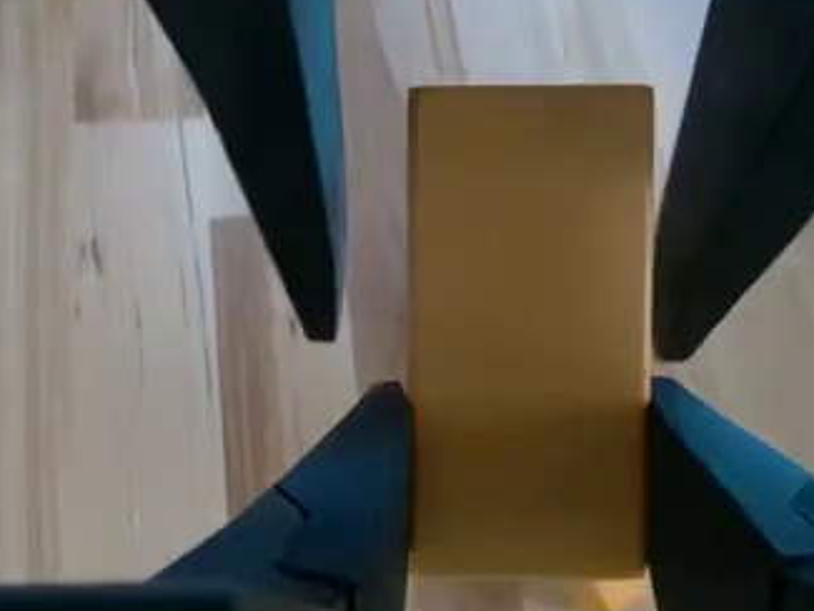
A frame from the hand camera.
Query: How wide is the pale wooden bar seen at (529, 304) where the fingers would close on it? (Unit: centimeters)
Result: Close to 2.8cm.
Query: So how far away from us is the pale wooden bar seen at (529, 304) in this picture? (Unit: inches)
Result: 3.8in, roughly.
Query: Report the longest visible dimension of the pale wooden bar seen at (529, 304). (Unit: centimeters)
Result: Roughly 5.8cm.
